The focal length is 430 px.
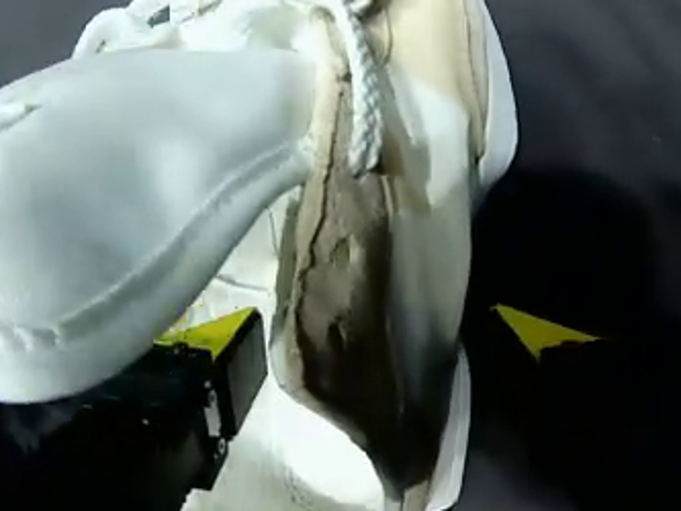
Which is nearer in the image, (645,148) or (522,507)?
(645,148)

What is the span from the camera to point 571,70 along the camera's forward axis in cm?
13.5

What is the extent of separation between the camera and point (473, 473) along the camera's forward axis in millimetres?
170

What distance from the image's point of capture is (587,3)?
4.99 inches

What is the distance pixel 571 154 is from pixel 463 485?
0.150m

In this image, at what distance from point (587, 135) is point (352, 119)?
0.108 metres

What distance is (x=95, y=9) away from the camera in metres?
0.246

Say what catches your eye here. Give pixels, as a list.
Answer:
- tongue (62, 217)

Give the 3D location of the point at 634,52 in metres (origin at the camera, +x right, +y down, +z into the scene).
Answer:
(0.112, -0.071, 0.123)

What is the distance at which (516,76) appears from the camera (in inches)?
5.68

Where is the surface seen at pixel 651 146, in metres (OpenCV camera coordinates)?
(0.115, -0.034, 0.127)

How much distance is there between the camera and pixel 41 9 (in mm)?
287

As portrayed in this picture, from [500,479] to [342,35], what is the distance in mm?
184

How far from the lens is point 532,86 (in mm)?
142

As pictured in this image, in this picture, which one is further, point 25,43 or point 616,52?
point 25,43

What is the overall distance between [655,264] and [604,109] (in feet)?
0.206

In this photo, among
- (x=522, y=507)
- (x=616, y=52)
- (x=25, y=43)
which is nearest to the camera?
(x=616, y=52)

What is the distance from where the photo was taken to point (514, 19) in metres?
0.140
